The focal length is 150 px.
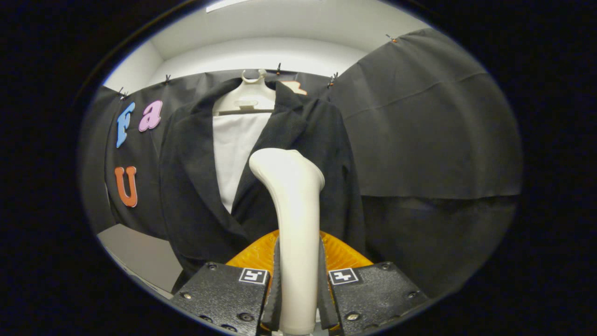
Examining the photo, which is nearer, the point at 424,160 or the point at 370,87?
the point at 424,160

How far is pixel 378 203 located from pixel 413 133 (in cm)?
31.9

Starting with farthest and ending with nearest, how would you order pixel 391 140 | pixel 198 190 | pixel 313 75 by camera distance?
pixel 313 75
pixel 391 140
pixel 198 190

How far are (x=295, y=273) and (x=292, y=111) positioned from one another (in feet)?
0.887

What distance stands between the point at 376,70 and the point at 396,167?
1.654ft

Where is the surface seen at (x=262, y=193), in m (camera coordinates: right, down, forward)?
(-0.059, 0.039, 0.215)

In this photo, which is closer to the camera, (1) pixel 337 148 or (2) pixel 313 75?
(1) pixel 337 148

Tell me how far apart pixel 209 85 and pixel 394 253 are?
1277 mm

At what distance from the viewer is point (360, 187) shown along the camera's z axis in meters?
0.590

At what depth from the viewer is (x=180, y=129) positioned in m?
0.181

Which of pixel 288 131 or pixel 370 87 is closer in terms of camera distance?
pixel 288 131

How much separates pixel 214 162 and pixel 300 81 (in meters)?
0.850

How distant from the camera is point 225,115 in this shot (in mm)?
237

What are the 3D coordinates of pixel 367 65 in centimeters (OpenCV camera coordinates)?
(32.1, -59.1, 50.4)

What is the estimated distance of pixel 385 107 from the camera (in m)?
0.466

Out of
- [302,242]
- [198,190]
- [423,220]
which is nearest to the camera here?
[302,242]

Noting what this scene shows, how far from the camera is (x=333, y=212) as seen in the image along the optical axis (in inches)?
9.48

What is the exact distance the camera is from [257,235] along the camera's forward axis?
0.195 m

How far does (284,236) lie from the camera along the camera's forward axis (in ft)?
0.346

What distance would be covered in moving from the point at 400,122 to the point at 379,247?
1.773 ft

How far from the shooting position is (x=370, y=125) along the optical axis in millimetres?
546

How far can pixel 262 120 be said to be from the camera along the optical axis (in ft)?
0.799

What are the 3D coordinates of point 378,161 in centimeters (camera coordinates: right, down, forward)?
(28.2, -3.6, 51.4)
